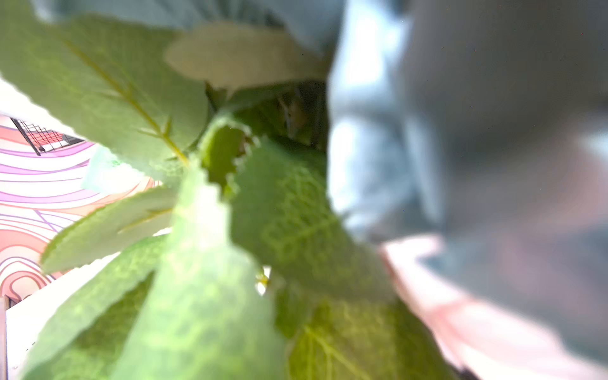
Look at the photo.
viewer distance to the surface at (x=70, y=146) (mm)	567
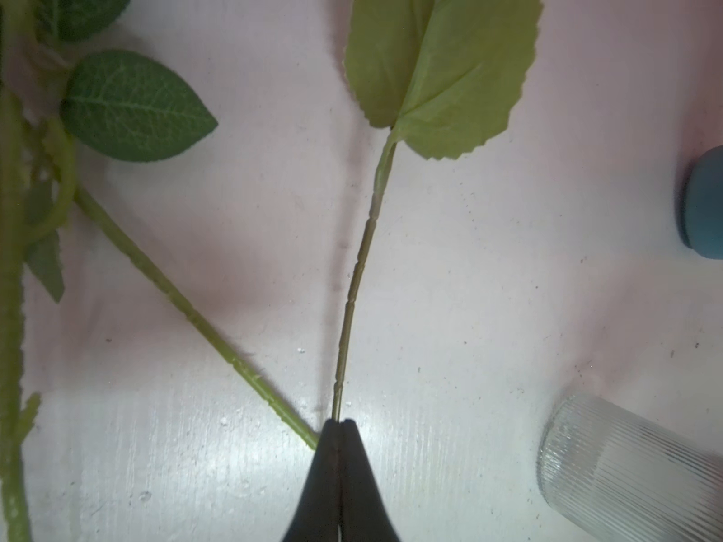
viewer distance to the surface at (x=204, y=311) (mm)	119
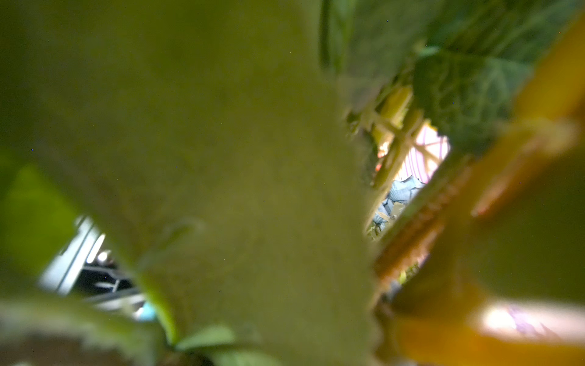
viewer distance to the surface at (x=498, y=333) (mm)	71
